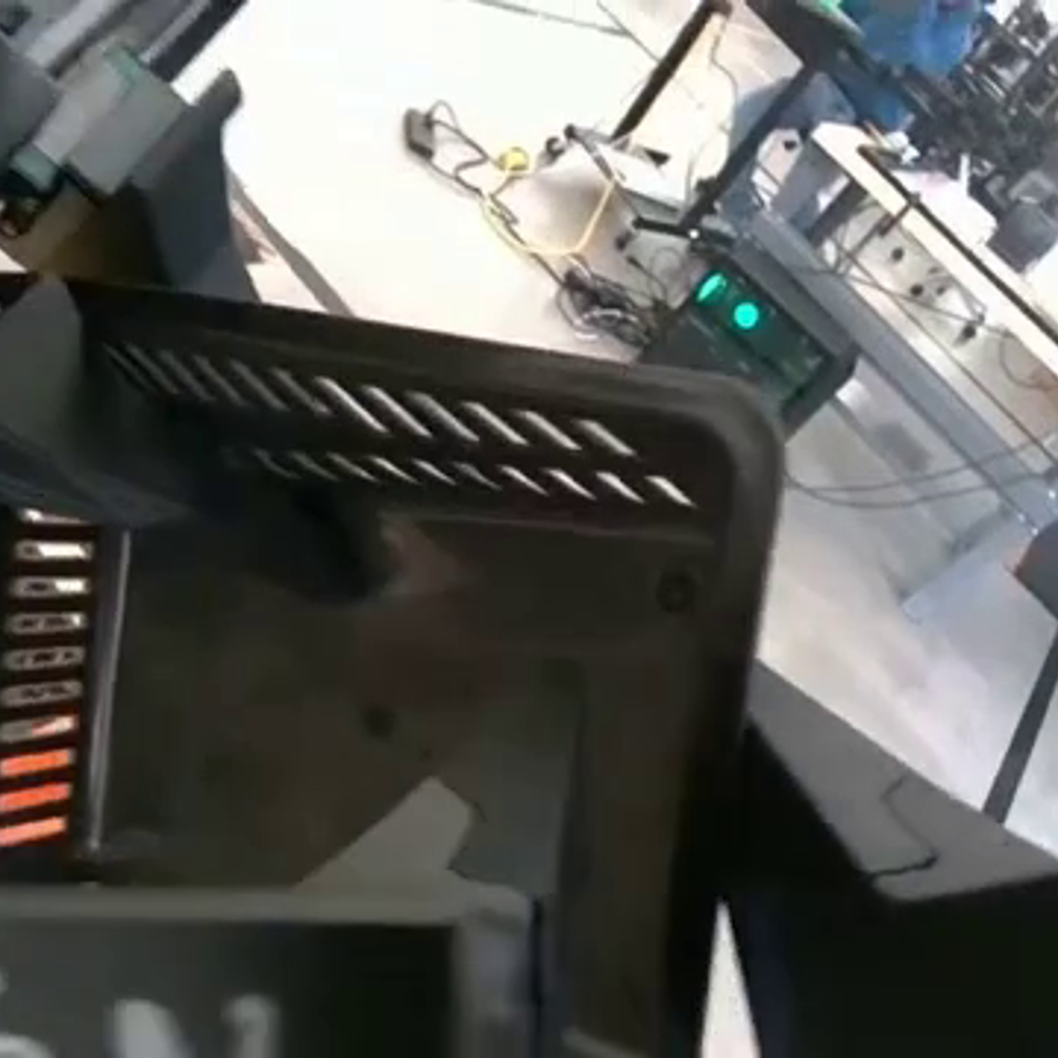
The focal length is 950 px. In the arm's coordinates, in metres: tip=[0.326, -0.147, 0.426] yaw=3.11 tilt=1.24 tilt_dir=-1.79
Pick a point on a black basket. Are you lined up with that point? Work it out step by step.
Black basket: pixel (163, 730)
Going straight down, the gripper lands at: (631, 693)
Error right in the picture ≈ -0.042 m
Error up in the picture ≈ 0.043 m (as if seen from straight overhead; perspective puts the point's pixel below the landing spot)
Picture right, in the arm's axes = (cos(yaw), sin(yaw)) = (cos(3.11), sin(3.11)) = (-1.000, 0.032)
Picture up, in the arm's axes = (-sin(yaw), cos(yaw)) = (-0.032, -1.000)
Move = error right × picture right + error up × picture up = -0.042 × (-1.000, 0.032) + 0.043 × (-0.032, -1.000) = (0.041, -0.044) m
Goal = tip + move = (0.326, -0.147) + (0.041, -0.044) = (0.367, -0.191) m
Distance to move = √(0.041² + (-0.044)²) = 0.060 m
Lined up (within 0.02 m)? 0.060 ≥ 0.02, so no
